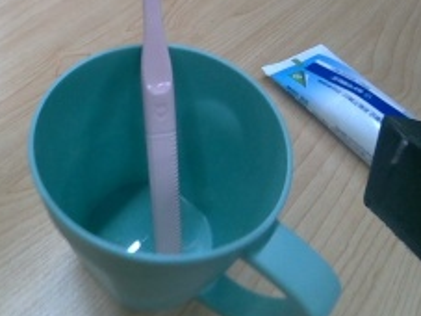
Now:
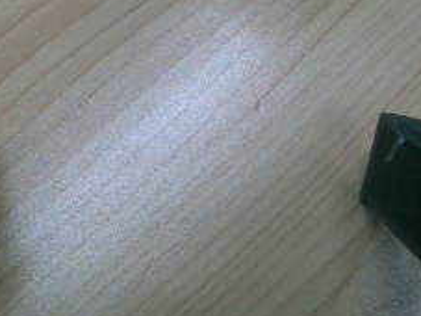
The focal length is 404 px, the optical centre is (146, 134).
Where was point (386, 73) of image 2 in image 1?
out of view
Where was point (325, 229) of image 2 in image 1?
out of view
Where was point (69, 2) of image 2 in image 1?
out of view
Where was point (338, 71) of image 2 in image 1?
out of view
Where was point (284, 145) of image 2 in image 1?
out of view
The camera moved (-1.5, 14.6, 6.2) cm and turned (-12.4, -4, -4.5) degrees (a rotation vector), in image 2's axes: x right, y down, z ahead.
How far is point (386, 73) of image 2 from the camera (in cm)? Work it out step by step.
Same point in image 1: out of view, so can't triangulate
Estimated depth ≈ 11.4 cm
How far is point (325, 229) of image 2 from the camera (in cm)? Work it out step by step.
Same point in image 1: out of view, so can't triangulate
Estimated depth ≈ 9.7 cm
